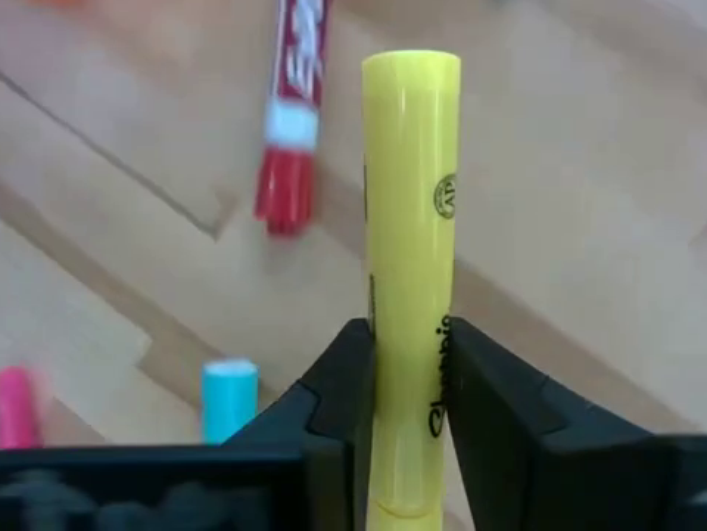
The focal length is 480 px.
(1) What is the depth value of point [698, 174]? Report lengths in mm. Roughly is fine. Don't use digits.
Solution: one hundred fifty millimetres
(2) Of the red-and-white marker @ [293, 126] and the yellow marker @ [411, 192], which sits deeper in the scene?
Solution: the red-and-white marker
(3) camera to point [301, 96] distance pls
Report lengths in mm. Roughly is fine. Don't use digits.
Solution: one hundred forty-nine millimetres
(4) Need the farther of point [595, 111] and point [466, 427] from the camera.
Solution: point [595, 111]
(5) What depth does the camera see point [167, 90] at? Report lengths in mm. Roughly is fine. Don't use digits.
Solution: one hundred seventy-three millimetres
